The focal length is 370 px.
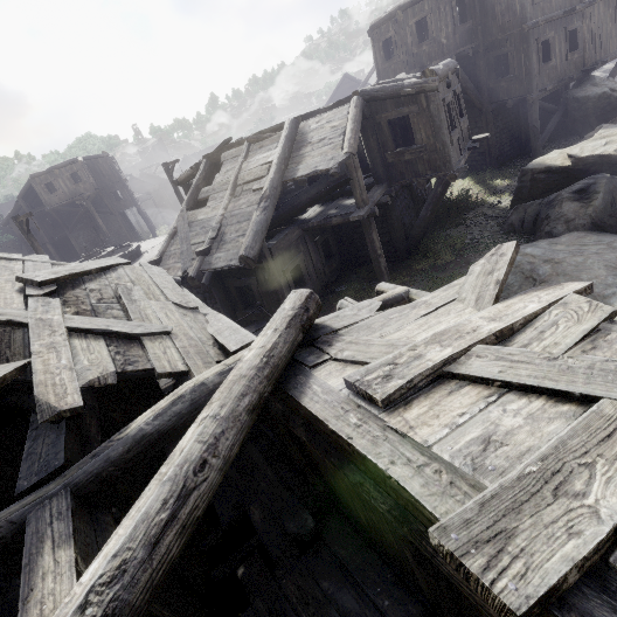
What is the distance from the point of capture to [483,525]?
1.83 metres

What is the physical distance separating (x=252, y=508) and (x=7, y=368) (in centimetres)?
438

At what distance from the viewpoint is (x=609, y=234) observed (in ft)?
33.9

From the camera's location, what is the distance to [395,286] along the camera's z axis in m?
5.78

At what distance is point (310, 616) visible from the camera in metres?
4.53

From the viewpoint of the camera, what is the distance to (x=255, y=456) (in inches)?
291

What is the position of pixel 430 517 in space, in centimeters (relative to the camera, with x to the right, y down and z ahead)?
(76, 129, 229)

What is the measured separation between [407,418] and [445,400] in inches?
14.9

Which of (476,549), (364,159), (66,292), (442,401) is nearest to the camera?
(476,549)

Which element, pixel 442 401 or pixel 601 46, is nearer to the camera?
pixel 442 401

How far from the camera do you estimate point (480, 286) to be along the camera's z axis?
4.65 meters

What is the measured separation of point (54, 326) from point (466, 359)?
475 cm

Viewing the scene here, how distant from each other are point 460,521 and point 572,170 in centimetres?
1406

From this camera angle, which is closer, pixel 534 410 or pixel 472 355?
pixel 534 410

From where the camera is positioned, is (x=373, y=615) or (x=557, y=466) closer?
(x=557, y=466)

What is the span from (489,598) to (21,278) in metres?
6.58

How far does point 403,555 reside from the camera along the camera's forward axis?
3934 millimetres

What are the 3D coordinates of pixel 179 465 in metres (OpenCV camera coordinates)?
(-0.93, 1.14, 2.66)

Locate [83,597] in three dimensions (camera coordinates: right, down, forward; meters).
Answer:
(-1.25, 1.61, 2.01)

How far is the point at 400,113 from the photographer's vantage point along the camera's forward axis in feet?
39.3

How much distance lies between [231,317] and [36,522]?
9.93 meters

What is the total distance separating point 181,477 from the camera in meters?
2.59

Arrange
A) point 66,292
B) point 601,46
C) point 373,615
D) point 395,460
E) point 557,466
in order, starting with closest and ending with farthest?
point 557,466, point 395,460, point 373,615, point 66,292, point 601,46
